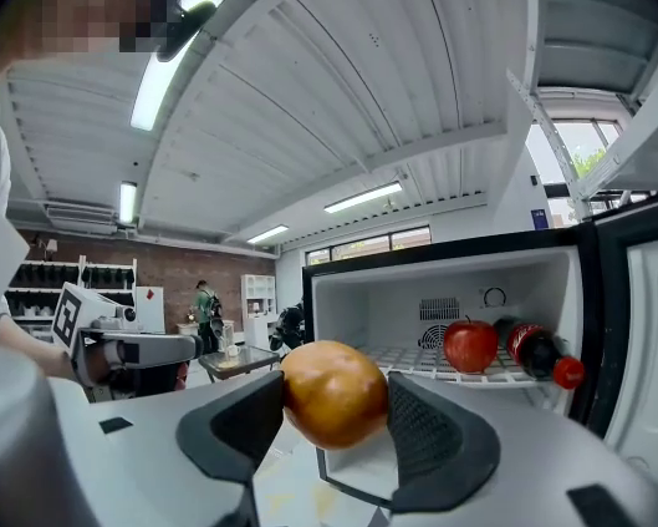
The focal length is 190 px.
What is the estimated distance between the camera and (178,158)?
1.79 m

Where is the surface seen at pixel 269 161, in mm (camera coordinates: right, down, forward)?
(-756, -1300, 2205)

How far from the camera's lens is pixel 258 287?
489.7 centimetres

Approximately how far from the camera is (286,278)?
517.9 cm

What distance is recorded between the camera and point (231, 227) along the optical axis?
3.96m

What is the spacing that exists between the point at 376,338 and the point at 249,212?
143.80 inches

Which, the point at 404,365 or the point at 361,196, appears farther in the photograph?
the point at 361,196

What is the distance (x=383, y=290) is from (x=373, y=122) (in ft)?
6.63

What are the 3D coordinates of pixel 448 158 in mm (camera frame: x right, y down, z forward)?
(1613, -1463, 2157)

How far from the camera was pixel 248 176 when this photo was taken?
8.017 ft

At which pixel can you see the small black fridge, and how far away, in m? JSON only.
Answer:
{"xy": [434, 295], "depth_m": 0.379}

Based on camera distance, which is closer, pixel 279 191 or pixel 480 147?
pixel 480 147

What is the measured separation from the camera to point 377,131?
5.984 feet

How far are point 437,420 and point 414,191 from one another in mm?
3630

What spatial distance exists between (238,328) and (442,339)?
5067 mm

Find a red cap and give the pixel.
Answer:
(569, 373)

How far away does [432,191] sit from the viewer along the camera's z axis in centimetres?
304.5

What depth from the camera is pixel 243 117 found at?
1.51 meters

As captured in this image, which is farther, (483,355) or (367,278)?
(367,278)

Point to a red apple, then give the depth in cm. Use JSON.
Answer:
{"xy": [470, 346], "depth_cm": 18.8}

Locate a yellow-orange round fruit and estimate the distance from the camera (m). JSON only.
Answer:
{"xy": [336, 391], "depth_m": 0.091}
